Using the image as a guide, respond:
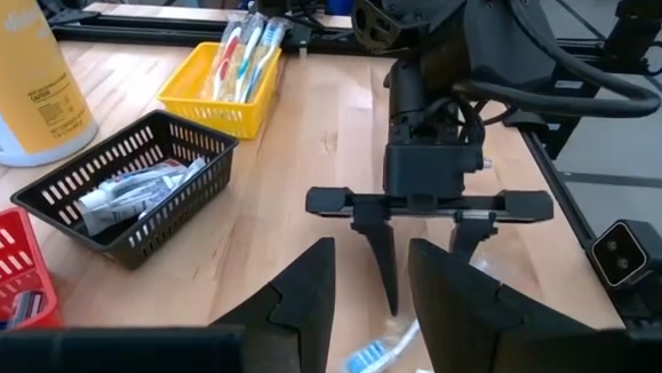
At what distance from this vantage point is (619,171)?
175.1cm

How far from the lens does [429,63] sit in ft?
0.823

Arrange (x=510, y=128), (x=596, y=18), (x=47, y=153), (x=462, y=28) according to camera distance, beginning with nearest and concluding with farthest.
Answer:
1. (x=462, y=28)
2. (x=47, y=153)
3. (x=510, y=128)
4. (x=596, y=18)

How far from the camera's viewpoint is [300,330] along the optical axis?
61mm

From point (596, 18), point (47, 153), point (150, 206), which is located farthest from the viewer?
point (596, 18)

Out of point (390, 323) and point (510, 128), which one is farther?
point (510, 128)

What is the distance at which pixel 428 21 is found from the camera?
10.14 inches

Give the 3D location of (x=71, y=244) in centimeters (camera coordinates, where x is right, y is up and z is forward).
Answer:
(-23.1, -5.2, 33.2)

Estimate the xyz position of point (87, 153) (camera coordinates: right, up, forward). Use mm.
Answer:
(-224, 30, 344)

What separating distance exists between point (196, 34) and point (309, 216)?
1.472 feet

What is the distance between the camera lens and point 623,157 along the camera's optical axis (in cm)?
182.9

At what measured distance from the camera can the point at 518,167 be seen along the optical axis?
43.1 cm

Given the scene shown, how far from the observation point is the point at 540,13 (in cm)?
22.4

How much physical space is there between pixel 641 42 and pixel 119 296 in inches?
31.97

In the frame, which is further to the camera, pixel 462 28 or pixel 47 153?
pixel 47 153

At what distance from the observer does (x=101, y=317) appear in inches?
11.10

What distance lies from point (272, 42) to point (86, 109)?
24.1 centimetres

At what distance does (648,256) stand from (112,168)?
0.471 m

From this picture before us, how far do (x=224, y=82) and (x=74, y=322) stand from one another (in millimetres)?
308

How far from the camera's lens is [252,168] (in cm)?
41.3

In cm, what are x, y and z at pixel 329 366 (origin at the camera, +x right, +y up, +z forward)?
(-0.1, -12.8, 26.0)

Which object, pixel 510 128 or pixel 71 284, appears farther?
pixel 510 128

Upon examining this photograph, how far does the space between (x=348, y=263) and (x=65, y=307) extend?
0.740 feet
